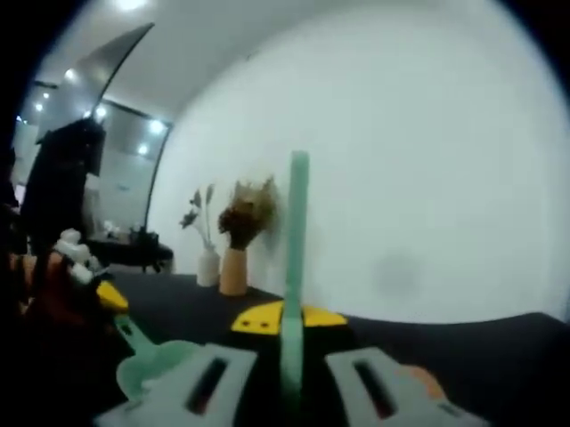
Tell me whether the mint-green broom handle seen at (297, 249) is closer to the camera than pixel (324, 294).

Yes

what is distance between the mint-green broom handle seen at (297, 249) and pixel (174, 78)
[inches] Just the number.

86.0

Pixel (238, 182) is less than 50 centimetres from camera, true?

No

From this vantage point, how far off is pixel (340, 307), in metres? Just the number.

0.435

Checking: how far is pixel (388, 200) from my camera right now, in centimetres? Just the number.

41.2

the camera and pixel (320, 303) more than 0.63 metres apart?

No

